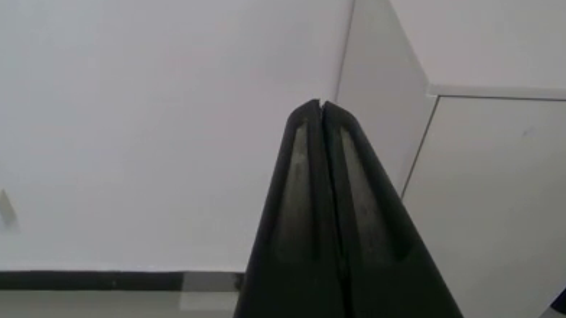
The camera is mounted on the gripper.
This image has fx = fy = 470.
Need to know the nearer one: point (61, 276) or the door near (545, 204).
the door near (545, 204)
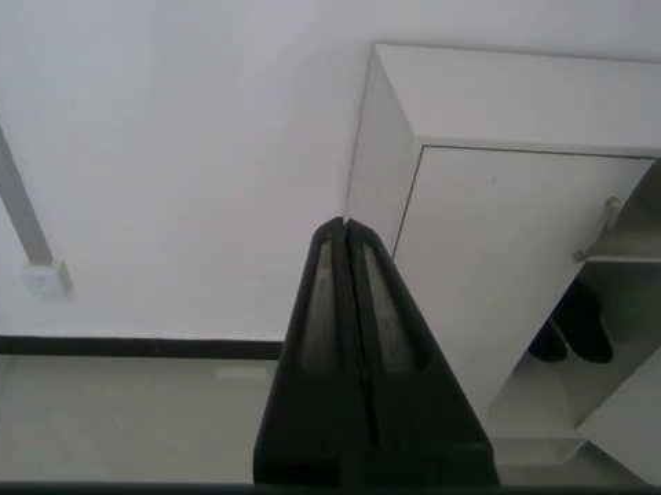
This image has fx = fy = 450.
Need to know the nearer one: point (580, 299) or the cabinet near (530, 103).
the cabinet near (530, 103)
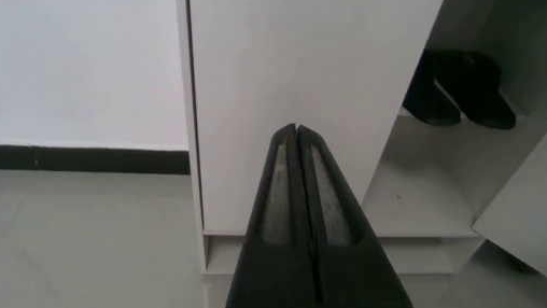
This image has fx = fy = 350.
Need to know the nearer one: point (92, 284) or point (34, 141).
point (92, 284)
